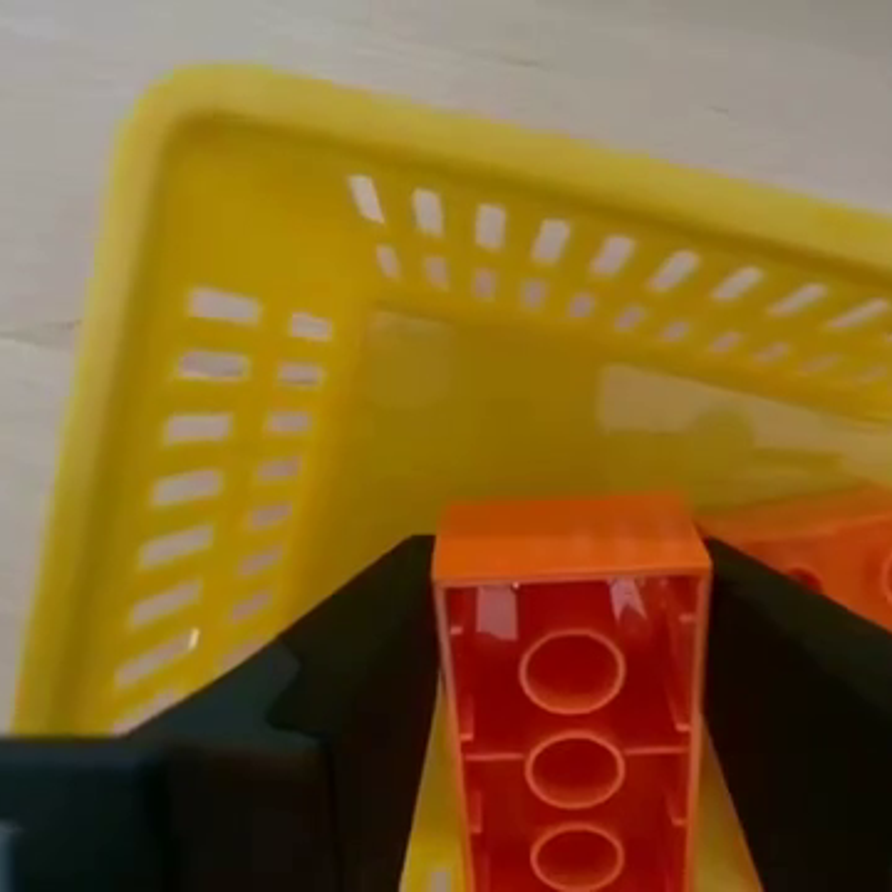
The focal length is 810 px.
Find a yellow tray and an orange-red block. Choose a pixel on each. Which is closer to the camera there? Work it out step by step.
Yellow tray: pixel (437, 308), depth: about 12.6 cm
Orange-red block: pixel (571, 578), depth: about 8.7 cm
Compare the depths: 8.7 < 12.6
Answer: orange-red block
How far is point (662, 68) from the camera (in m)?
0.125
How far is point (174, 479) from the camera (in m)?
0.089
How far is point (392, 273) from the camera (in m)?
0.121
